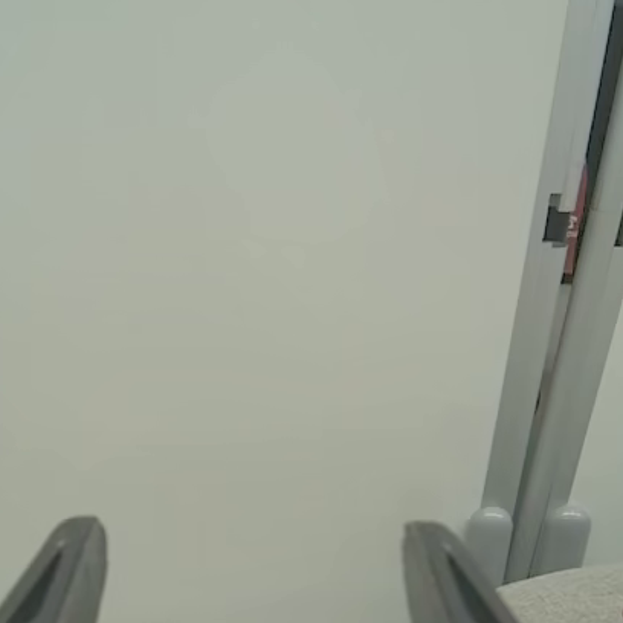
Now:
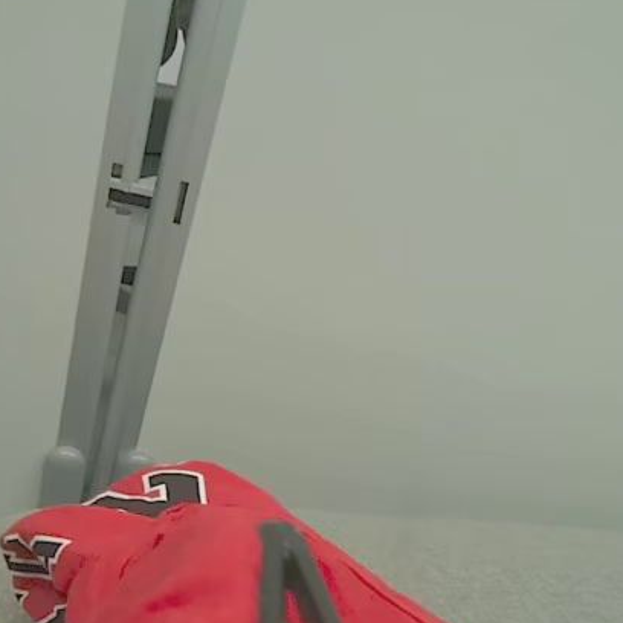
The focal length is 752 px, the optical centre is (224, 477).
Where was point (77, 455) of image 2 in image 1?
[503, 516]
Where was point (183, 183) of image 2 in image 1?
out of view
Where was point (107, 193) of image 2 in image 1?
[544, 225]
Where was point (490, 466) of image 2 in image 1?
out of view
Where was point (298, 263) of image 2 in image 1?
out of view
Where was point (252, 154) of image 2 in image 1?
out of view
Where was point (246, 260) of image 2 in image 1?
out of view
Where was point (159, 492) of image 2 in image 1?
out of view
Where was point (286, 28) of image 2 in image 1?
out of view
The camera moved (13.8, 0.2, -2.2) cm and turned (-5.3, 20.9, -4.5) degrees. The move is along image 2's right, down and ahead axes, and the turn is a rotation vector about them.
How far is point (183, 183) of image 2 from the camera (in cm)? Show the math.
Match in image 1: out of view, so can't triangulate
Depth ≈ 63.4 cm
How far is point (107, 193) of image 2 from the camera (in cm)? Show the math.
Match in image 1: (544, 225)
Lens distortion: small
Without the rotation = (544, 225) rotated by (5.3, -20.9, 4.5) degrees = (278, 184)
Shift in x = 278 - 107 = 171 px
Pixels from centre = 278 - 224 = 54 px
Depth = (focal length × move right - pixels from centre × move ahead) / shift = (752 × 13.8 - 54 × (-2.2)) / 171 = (10377.6 - (-118.8)) / 171 = 10496.4 / 171 = 61.4 cm
